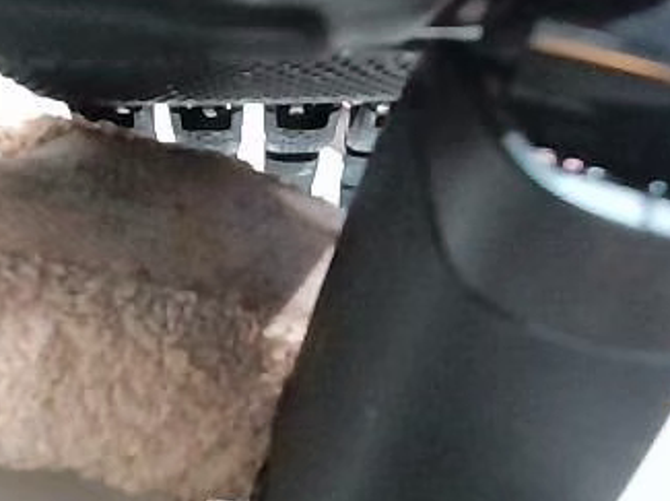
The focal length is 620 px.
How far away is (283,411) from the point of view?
0.091 meters

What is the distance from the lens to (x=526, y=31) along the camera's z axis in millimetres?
62

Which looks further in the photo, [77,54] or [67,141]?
[67,141]

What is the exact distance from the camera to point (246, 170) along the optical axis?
0.095m

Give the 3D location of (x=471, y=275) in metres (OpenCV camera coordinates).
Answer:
(0.013, 0.003, 0.066)

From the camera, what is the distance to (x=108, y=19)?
0.061 meters

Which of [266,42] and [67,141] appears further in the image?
[67,141]

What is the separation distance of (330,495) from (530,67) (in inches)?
2.18

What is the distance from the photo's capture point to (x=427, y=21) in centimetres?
6.4

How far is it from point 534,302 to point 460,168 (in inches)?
0.62

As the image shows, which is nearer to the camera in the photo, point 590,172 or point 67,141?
point 590,172

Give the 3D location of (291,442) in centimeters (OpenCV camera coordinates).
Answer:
(-0.6, 2.7, 8.7)

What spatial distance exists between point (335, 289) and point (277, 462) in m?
0.028

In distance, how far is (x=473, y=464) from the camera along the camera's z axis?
0.076 meters

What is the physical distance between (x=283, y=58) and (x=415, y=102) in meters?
0.016

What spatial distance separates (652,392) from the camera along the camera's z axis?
0.072 metres

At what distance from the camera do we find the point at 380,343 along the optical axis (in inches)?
2.95

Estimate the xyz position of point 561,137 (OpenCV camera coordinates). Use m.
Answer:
(0.023, -0.012, 0.068)

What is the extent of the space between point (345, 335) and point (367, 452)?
0.014 metres

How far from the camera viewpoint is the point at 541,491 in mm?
77
